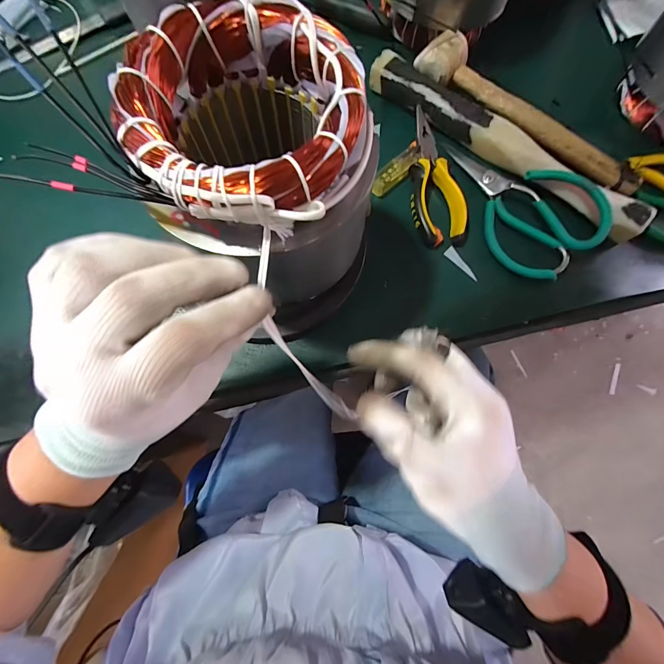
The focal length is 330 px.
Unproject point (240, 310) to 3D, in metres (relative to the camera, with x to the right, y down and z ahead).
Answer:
(-0.042, -0.010, 0.150)

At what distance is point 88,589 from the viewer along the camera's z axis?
52.2 centimetres

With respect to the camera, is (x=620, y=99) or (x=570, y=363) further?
(x=570, y=363)

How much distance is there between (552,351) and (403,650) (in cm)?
117.5

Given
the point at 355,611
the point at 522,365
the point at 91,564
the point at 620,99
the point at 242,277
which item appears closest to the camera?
the point at 242,277

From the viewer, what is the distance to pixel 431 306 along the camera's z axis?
1.046 feet

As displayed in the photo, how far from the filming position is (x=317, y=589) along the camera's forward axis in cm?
27.3

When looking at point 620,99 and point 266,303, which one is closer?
point 266,303

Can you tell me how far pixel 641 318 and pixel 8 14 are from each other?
1.782 m

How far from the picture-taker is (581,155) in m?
0.343

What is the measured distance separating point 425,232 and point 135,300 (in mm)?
280

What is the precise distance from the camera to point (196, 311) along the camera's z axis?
139 millimetres

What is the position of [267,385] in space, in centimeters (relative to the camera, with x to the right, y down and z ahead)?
(-6.4, 5.3, 32.2)

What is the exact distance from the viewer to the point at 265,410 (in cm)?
48.0

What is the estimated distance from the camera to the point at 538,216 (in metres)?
0.332

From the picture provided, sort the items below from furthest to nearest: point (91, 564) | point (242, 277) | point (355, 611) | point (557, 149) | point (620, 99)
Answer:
1. point (91, 564)
2. point (620, 99)
3. point (557, 149)
4. point (355, 611)
5. point (242, 277)

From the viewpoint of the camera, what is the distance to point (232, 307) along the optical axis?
0.148 metres

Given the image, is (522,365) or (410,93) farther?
(522,365)

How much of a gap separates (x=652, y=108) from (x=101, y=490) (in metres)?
0.639

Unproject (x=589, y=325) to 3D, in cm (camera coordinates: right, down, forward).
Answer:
(92.0, -2.2, 117.2)

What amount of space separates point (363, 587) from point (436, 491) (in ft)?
0.513

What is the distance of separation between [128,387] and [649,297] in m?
0.464

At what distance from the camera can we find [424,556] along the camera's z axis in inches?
13.08
